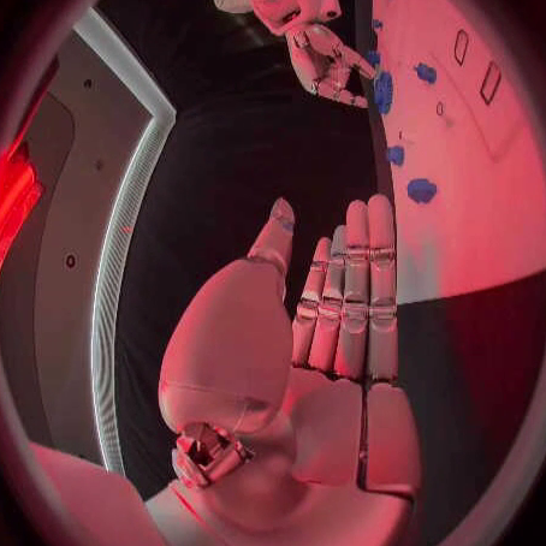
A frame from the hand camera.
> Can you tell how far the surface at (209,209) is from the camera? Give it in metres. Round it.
0.92 m
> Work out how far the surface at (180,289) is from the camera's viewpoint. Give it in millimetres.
883 mm
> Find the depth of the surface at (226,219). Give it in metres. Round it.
0.87 m
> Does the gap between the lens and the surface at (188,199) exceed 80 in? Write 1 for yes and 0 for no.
0
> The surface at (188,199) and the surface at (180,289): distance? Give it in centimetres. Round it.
51 cm
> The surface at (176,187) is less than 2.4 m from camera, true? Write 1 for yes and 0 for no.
1
